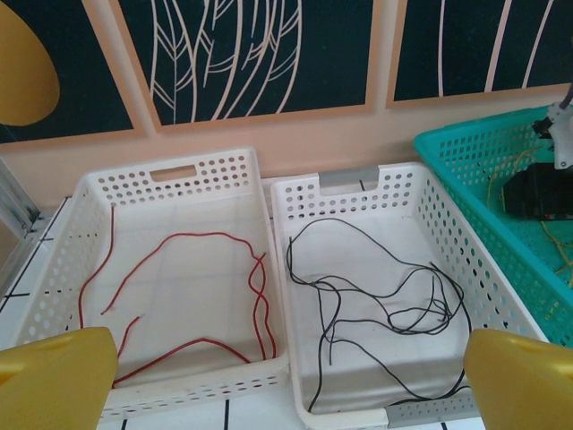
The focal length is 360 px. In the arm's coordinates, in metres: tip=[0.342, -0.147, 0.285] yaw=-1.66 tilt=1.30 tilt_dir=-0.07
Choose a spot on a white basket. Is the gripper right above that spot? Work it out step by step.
White basket: pixel (190, 293)
Where the gripper would land: below the image
Error right in the image ≈ -0.136 m
Error up in the image ≈ 0.215 m
Image right, in the arm's axes = (cos(yaw), sin(yaw)) = (cos(-1.66), sin(-1.66)) = (-0.089, -0.996)
Image up, in the arm's axes = (-sin(yaw), cos(yaw)) = (0.996, -0.089)
Move = error right · image right + error up · image up = -0.136 · (-0.089, -0.996) + 0.215 · (0.996, -0.089) = (0.226, 0.116) m
Goal = tip + move = (0.342, -0.147) + (0.226, 0.116) = (0.568, -0.031) m
Distance to move = √(0.226² + 0.116²) = 0.254 m
Lined up (within 0.02 m)? 0.254 ≥ 0.02, so no
